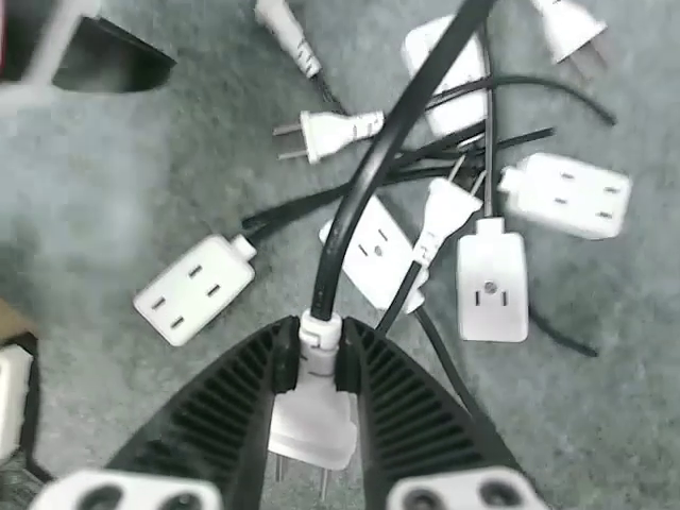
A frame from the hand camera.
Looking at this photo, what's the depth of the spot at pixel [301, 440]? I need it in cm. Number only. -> 14
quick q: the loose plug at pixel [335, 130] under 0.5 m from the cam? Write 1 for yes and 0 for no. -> 1
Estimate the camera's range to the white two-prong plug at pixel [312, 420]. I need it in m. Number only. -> 0.14
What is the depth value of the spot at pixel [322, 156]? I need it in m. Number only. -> 0.23
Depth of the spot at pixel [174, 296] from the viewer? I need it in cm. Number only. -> 22
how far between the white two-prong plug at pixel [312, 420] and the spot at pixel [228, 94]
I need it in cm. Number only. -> 17
